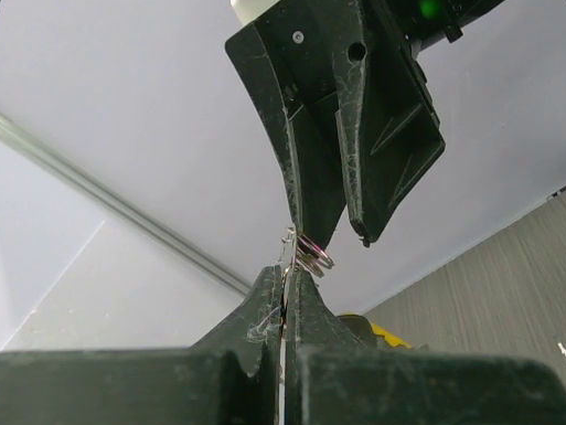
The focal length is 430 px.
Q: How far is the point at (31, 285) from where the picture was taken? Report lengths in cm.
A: 74.7 centimeters
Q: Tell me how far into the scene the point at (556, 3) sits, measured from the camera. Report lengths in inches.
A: 24.7 inches
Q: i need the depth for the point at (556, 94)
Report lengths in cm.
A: 69.5 centimeters
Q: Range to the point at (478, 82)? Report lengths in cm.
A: 70.2 centimeters
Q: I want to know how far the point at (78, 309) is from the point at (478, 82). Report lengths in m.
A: 0.789 meters
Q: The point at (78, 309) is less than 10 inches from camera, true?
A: no
